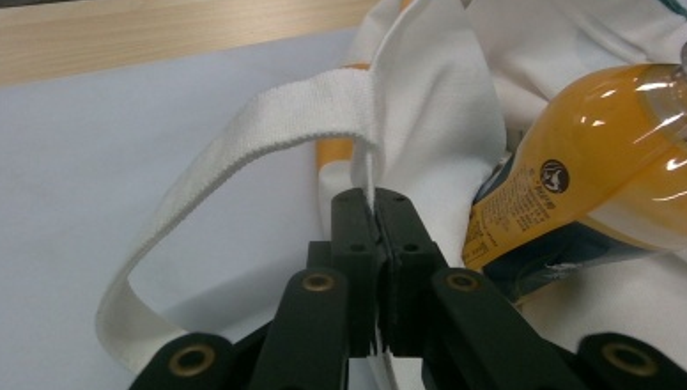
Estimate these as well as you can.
**What distance separates the surface at (x=588, y=167) from the camera?
Options: 16 centimeters | 11 centimeters**
11 centimeters

**From the camera's viewpoint, is the surface at (x=471, y=135) closer in than the surface at (x=632, y=249)?
Options: No | Yes**
No

**What's the depth to the surface at (x=39, y=298)?
Options: 26 centimeters | 8 centimeters | 12 centimeters | 18 centimeters**
18 centimeters

**how far away is the surface at (x=48, y=357) from the camera in this shot
Options: 17 centimeters | 12 centimeters**
17 centimeters

**Tell me how far into the scene the surface at (x=464, y=135) sits, measured from the camera.
Options: 18 centimeters | 29 centimeters | 48 centimeters | 11 centimeters**
18 centimeters

**What distance separates the surface at (x=494, y=9) from the camera?
Options: 2 centimeters | 10 centimeters | 20 centimeters | 5 centimeters**
20 centimeters

**How far off is the surface at (x=464, y=135) from the surface at (x=39, y=298)?
Options: 76 centimeters | 41 centimeters | 22 centimeters | 143 centimeters**
22 centimeters

**How distant is the surface at (x=494, y=9) from the surface at (x=588, y=167)?
Options: 104 centimeters | 12 centimeters | 24 centimeters | 50 centimeters**
12 centimeters

